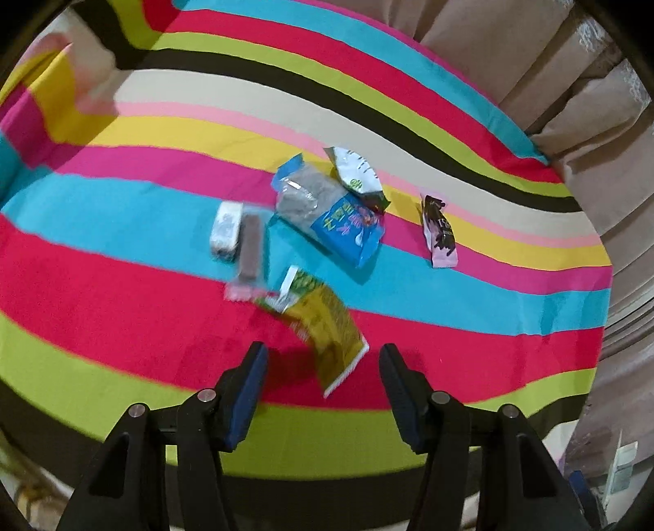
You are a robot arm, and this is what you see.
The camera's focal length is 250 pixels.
depth from camera for the spot at (x=499, y=154) Answer: Approx. 0.36 m
Can you estimate how far the white-green packet @ (x=354, y=175) is from the yellow-green packet @ (x=323, y=331)? Answer: Approx. 0.12 m
Which is the closer of the two, the pink wrapper @ (x=249, y=249) or the pink-and-brown packet @ (x=439, y=233)? Answer: The pink wrapper
I'm trying to figure out if the white-green packet @ (x=354, y=175) or the blue packet @ (x=330, y=219) is closer to the camera. Which? Answer: The blue packet
Say the depth of the yellow-green packet @ (x=323, y=331). Answer: Approx. 0.13 m
Tell me how far it is between the blue packet @ (x=330, y=219) and the pink wrapper @ (x=249, y=249). Answer: Approx. 0.05 m
Need the closer of the small white packet @ (x=225, y=229) and the striped cloth @ (x=449, y=327) to the camera. Answer: The small white packet
Could you work out the distance between the pink-and-brown packet @ (x=439, y=233) and the striped cloth @ (x=449, y=327)? Answer: Approx. 0.09 m
